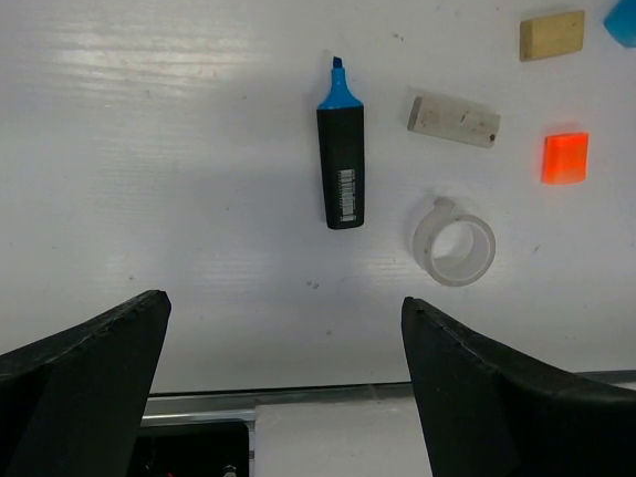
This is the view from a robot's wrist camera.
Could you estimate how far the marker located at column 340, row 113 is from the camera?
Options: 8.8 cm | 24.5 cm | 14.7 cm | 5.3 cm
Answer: 24.5 cm
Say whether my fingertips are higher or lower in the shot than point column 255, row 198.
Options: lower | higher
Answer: lower
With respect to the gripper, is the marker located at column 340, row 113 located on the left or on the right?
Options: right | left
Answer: right
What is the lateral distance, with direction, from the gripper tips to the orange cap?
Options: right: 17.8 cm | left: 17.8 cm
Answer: right: 17.8 cm
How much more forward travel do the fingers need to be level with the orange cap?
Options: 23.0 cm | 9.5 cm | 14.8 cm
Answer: 14.8 cm
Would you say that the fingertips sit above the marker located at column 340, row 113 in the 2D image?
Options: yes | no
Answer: no
